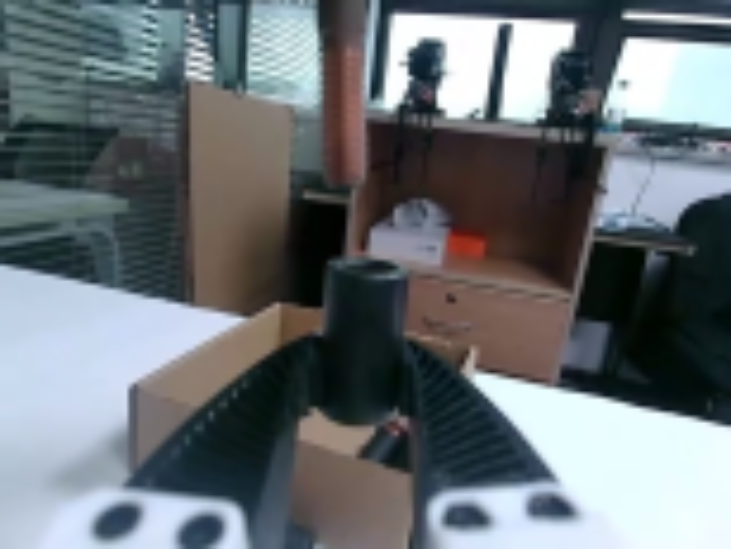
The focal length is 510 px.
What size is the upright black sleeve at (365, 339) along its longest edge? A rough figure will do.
That's around 4 centimetres.
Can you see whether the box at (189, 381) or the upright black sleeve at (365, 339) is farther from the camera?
Farther: the box
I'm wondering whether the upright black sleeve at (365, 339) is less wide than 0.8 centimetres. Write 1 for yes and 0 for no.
0
